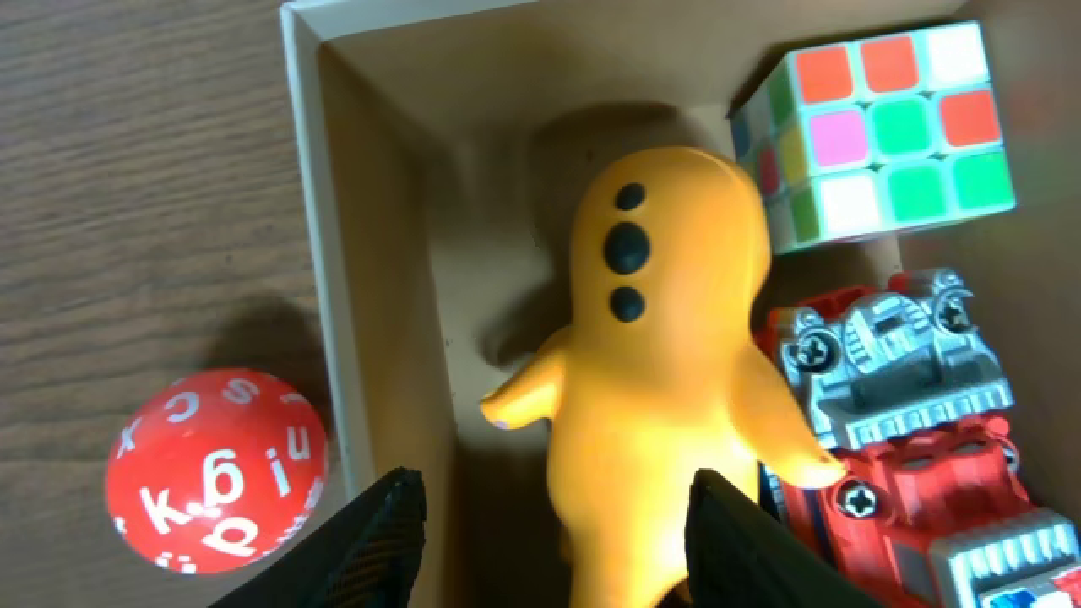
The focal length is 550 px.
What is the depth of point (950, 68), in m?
0.153
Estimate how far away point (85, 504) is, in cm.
21.6
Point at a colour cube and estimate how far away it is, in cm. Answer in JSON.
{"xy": [869, 132], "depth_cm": 15.3}
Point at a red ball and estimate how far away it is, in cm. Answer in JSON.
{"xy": [215, 478], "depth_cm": 15.6}
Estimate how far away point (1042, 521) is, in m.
0.130
